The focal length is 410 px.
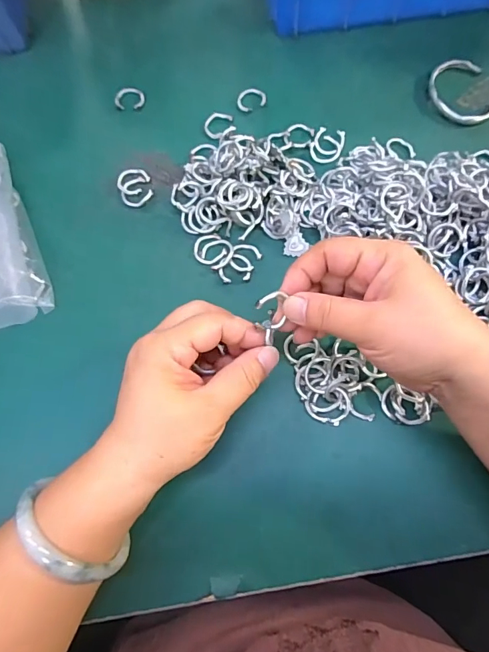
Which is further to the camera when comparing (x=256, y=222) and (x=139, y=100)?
(x=139, y=100)

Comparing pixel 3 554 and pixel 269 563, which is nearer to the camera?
pixel 3 554

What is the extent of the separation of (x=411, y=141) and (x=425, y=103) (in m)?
0.044

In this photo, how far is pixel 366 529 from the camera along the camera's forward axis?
10.44 inches

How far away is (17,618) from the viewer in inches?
8.09

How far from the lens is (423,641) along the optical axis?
8.39 inches

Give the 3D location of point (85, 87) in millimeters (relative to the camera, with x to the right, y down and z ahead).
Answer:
(-147, -221, 391)

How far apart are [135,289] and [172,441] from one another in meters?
0.152

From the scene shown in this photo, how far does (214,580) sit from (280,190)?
284 mm

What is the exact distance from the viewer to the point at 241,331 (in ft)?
0.785

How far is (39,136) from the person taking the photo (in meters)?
0.374

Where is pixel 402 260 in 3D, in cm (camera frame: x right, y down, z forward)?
(8.2, -3.4, 21.2)

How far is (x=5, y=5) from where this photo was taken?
36.7 cm

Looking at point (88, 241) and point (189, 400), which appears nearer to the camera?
point (189, 400)

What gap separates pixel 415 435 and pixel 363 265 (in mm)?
132

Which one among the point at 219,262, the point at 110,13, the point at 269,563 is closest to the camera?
the point at 269,563

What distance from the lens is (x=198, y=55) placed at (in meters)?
0.394

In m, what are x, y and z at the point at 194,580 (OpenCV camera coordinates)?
(-0.032, 0.161, 0.259)

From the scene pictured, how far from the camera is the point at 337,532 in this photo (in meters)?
0.267

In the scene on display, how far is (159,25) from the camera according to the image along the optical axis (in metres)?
0.408

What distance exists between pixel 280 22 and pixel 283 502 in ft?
1.346

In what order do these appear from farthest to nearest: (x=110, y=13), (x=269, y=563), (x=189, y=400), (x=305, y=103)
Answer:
(x=110, y=13) → (x=305, y=103) → (x=269, y=563) → (x=189, y=400)

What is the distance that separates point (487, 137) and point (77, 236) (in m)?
0.354
